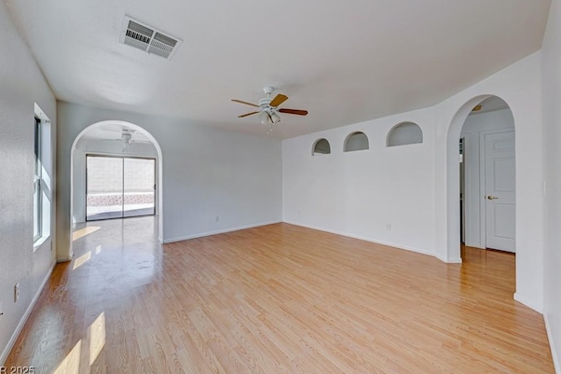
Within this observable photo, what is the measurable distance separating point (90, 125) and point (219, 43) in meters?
3.15

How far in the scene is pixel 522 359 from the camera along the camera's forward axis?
5.40ft

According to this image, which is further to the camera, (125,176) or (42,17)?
(125,176)

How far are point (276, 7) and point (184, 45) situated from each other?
37.1 inches

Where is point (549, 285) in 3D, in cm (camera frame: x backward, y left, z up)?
(-189, -221, -81)

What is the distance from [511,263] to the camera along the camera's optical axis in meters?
3.47

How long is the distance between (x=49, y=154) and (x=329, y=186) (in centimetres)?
500

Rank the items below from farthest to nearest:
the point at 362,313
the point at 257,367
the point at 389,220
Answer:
the point at 389,220
the point at 362,313
the point at 257,367

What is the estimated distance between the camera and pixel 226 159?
18.4 feet

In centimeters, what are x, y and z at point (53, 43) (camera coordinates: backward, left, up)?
(-203, 205, 129)

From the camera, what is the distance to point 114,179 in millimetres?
7664

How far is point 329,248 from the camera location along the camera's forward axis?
428cm

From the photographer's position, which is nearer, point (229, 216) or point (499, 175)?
point (499, 175)

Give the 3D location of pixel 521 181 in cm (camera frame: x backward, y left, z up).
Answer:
(-234, -247, 6)

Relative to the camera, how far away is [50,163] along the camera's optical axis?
3.11 metres

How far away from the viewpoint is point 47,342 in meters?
1.83

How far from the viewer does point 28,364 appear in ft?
5.30

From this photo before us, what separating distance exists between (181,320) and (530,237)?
3.47 meters

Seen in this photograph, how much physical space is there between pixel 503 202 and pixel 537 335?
9.61ft

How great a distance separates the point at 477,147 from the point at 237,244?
194 inches

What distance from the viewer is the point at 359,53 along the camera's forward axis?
2.16m

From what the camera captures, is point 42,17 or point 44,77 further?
point 44,77

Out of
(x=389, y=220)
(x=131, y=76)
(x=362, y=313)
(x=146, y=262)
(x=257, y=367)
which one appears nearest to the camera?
(x=257, y=367)
